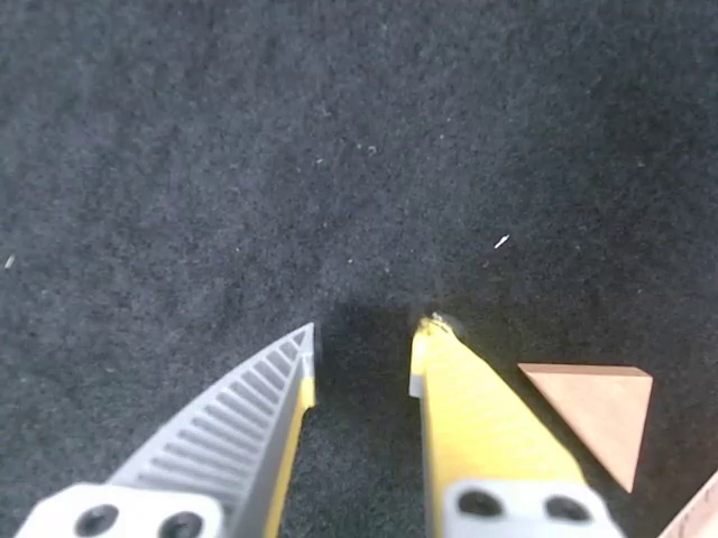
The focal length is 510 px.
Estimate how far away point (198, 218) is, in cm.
12.4
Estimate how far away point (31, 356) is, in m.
0.13
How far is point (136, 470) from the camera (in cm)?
8.1
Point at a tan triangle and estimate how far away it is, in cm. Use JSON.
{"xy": [601, 400], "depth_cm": 13.2}
